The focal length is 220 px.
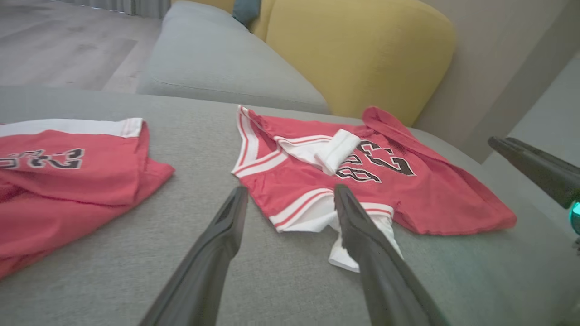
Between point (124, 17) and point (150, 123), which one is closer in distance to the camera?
point (150, 123)

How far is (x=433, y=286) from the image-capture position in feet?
0.727

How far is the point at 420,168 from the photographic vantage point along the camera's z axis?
1.173 feet

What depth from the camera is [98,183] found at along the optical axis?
0.167 meters

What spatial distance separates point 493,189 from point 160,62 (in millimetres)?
850

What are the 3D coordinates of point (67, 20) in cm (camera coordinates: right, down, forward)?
(-197.6, -135.3, 181.2)

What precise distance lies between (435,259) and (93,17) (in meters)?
3.261

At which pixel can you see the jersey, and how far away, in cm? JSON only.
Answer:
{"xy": [408, 190], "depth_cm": 31.0}

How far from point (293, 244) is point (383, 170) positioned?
19.5 cm

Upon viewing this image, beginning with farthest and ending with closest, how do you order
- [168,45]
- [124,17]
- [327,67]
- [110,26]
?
[124,17]
[110,26]
[327,67]
[168,45]

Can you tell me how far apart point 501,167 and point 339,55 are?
72.6 cm

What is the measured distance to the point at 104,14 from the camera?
2.305 m

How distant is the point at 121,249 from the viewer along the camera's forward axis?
16.2 cm

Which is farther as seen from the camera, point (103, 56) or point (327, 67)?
point (103, 56)

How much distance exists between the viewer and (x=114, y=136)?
0.748ft

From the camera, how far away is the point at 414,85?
69.3 centimetres

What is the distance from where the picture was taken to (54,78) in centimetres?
101.8

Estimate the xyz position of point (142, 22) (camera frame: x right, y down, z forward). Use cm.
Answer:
(-165.8, -168.3, 238.5)
